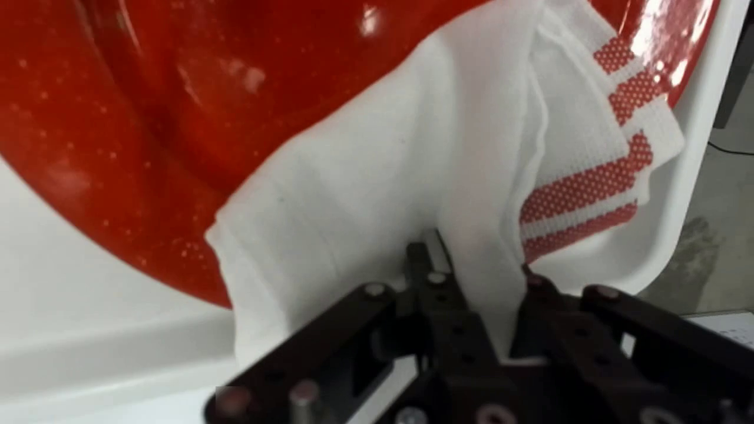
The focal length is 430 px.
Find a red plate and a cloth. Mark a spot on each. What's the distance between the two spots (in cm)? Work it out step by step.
Red plate: at (158, 90), depth: about 13.6 cm
Cloth: at (498, 146), depth: about 13.7 cm
Difference across the image: about 10.9 cm
Depth difference = 13.7 - 13.6 = 0.1 cm
Distance = sqrt(difference across the image^2 + depth difference^2) = sqrt(10.9^2 + 0.1^2) = 10.9 cm
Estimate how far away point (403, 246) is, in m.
0.156
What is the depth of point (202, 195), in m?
0.150
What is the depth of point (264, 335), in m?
0.147
